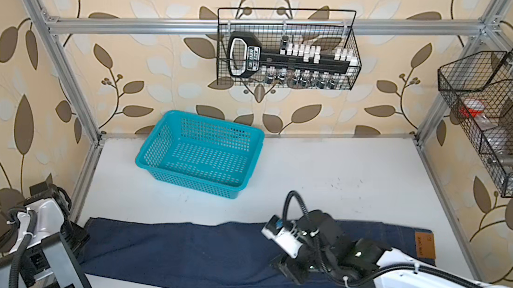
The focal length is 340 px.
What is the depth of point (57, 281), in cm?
47.2
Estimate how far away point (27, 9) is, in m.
0.88
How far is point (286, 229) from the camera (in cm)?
70.5
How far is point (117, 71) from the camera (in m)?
1.07
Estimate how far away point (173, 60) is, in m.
1.03
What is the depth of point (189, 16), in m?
0.93
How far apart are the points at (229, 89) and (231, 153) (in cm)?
21.7
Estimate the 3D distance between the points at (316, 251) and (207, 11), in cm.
68.0
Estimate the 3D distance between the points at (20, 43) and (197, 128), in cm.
53.7
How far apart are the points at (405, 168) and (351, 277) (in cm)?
71.5
